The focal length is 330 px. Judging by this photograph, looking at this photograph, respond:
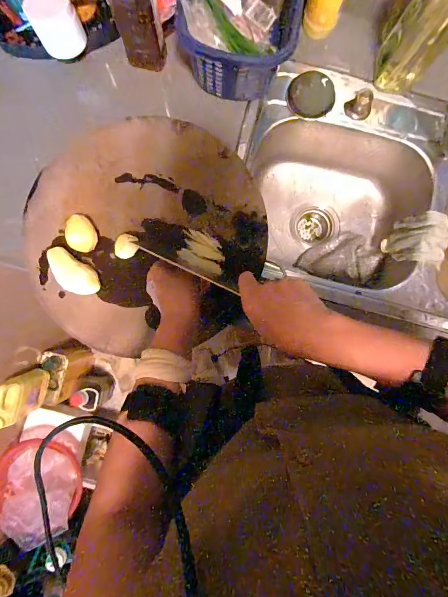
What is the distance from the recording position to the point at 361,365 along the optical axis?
13.09 inches

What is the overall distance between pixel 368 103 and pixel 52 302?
61.3 cm

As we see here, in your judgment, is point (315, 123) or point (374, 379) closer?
point (374, 379)

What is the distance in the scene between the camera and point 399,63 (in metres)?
0.54

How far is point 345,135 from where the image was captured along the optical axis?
1.996 ft

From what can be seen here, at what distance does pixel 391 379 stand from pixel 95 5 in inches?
28.01

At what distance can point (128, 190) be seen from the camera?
513 mm

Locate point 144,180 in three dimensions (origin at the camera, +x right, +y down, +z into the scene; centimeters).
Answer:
(-12.4, -18.5, 51.2)

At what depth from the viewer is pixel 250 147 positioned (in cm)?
57.1

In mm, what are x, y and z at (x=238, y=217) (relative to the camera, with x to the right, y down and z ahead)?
(22, -126, 510)

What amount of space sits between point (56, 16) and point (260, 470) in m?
0.67

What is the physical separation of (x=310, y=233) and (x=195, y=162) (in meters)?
0.36

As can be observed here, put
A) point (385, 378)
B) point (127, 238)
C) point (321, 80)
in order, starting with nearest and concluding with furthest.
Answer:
1. point (385, 378)
2. point (127, 238)
3. point (321, 80)

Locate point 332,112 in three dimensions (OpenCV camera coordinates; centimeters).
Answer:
(19.2, -33.0, 57.8)

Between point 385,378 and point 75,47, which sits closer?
point 385,378

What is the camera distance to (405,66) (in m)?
0.54

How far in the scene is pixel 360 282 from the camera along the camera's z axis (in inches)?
26.54

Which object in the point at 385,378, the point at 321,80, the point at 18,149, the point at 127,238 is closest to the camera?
the point at 385,378

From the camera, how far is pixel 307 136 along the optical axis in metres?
0.61

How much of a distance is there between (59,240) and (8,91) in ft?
1.13

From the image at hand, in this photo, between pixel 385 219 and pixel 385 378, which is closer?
pixel 385 378

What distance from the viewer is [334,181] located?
72.0 cm
